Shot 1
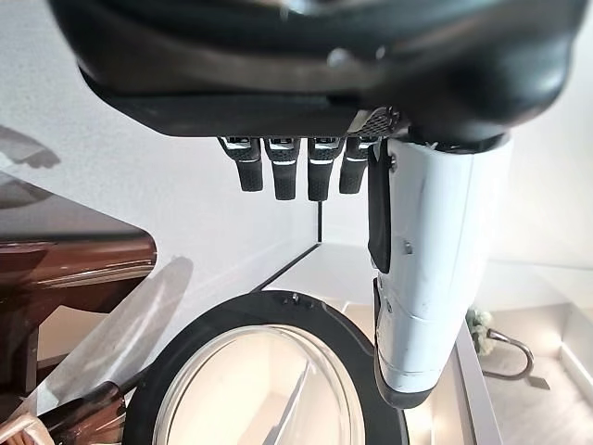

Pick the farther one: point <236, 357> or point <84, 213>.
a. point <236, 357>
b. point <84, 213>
a
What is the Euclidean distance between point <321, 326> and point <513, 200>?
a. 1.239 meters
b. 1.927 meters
a
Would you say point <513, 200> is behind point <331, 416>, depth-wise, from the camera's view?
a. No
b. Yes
b
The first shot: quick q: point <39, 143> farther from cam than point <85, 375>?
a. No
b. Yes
a
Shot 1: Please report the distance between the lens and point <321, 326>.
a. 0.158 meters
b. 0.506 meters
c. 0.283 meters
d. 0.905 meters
b
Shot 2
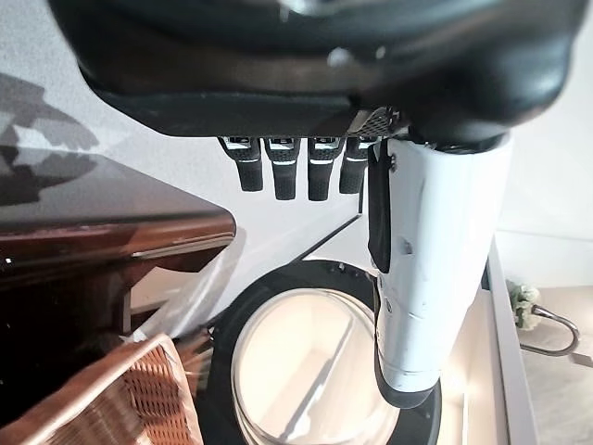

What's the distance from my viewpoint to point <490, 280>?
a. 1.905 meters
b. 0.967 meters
b
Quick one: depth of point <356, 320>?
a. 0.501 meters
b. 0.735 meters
a
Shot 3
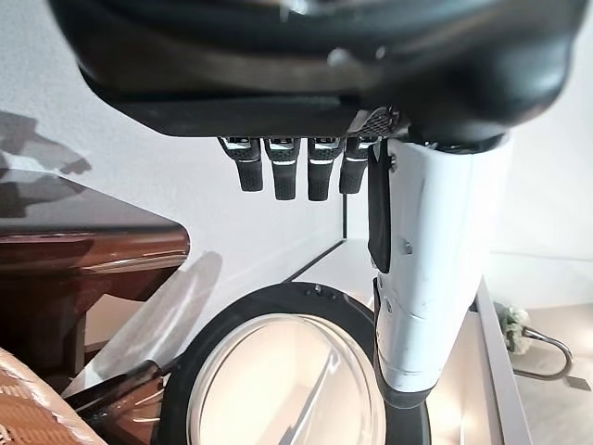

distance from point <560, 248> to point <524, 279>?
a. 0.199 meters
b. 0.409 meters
a
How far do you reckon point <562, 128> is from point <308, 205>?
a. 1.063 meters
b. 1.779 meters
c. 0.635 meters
a
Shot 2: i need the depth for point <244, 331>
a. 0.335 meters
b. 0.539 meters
b
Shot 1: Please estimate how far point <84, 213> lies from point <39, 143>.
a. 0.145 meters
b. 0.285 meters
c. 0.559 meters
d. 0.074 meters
b
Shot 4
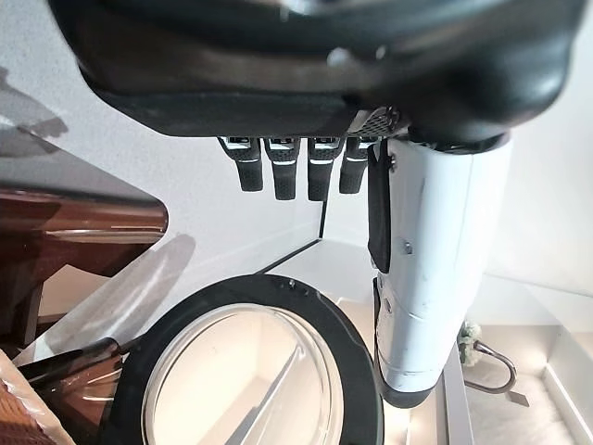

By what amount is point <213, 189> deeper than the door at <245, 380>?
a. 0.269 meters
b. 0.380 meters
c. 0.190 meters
b
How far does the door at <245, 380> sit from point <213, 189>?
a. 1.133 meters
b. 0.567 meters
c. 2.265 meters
b
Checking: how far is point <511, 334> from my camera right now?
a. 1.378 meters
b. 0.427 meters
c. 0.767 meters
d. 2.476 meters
a
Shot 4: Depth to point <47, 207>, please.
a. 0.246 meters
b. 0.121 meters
a
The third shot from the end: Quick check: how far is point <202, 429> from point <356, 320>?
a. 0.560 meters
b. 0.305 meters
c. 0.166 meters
b
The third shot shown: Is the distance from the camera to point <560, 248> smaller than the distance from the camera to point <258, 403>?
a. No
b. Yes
a
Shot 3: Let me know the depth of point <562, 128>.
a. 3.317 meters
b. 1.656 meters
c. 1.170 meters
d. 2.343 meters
c
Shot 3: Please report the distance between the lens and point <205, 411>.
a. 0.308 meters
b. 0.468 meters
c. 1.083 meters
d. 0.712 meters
b
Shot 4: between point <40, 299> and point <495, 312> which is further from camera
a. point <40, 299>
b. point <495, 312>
b
